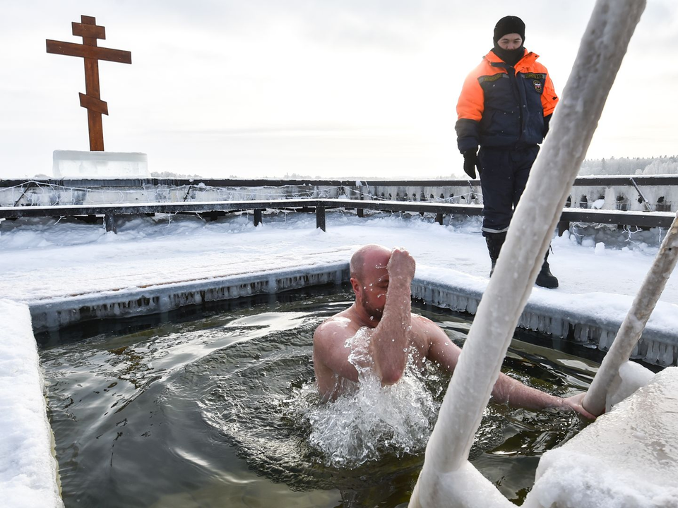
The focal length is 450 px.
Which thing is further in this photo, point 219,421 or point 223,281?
point 223,281

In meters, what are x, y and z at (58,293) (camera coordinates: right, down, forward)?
(-2.56, 0.37, 4.08)

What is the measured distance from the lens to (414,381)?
8.04ft

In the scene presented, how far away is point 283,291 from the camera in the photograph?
16.7 ft

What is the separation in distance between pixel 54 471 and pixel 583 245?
7275 millimetres

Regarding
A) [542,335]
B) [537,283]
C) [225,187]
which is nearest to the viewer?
[542,335]

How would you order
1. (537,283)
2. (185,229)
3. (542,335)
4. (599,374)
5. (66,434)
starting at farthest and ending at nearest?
(185,229) → (537,283) → (542,335) → (66,434) → (599,374)

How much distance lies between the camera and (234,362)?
320cm

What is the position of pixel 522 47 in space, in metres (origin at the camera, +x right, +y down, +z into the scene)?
(1.70, -1.92, 4.14)

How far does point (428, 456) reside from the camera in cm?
102

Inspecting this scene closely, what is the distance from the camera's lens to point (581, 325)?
3.36m

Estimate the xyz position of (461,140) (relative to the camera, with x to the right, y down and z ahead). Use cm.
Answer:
(115, -107, 419)

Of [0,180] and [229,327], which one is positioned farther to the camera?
[0,180]

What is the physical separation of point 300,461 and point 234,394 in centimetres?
82

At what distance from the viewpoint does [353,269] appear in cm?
211

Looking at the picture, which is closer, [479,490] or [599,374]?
[479,490]

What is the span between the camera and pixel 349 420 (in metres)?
2.25

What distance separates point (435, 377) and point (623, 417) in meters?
1.56

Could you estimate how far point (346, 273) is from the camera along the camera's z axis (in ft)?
17.9

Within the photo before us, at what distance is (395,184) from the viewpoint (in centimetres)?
1153

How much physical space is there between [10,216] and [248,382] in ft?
25.1

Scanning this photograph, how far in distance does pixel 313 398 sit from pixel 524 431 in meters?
1.12

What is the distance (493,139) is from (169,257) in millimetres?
4532
